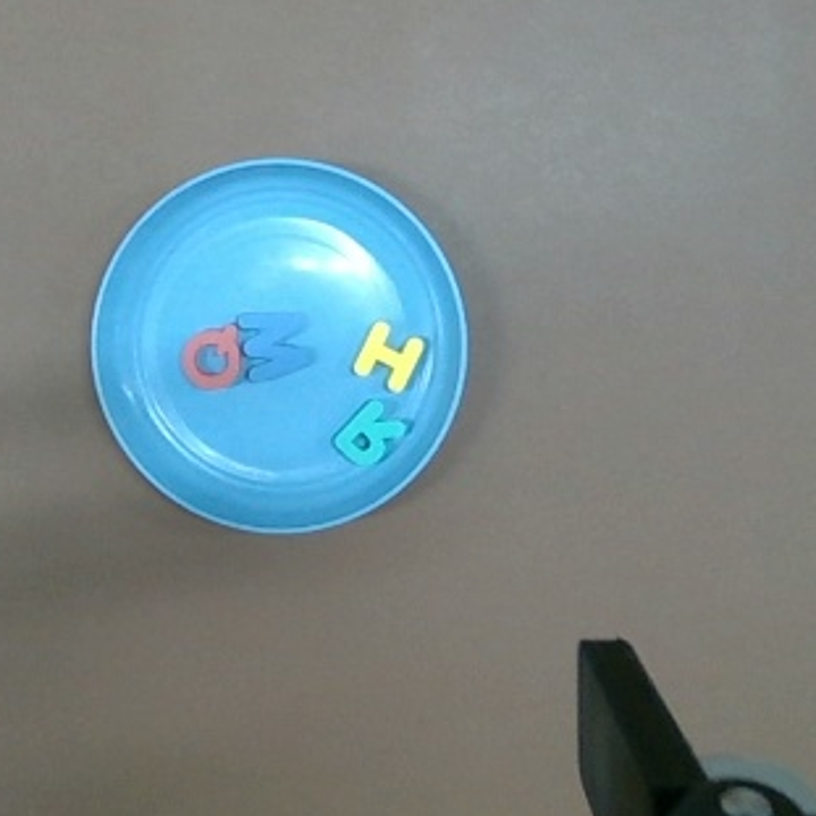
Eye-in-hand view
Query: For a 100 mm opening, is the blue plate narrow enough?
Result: no
